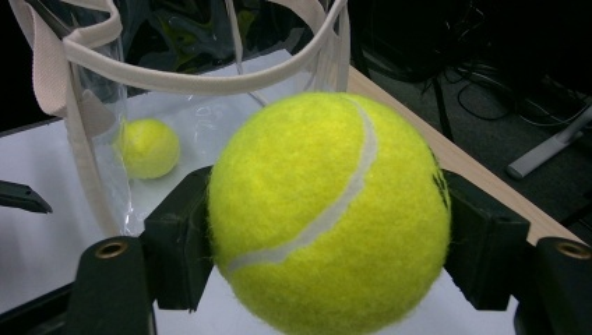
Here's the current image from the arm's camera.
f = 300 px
camera range to the fuzzy yellow tennis ball near column 328, row 210: 61 mm
extra camera distance the spot at column 420, row 59 compared to the spot at column 245, row 172: 1474 mm
distance camera to the spot at column 413, row 92: 1549 mm
3D distance between the fuzzy yellow tennis ball near column 328, row 210 and the spot at column 536, row 306: 47 mm
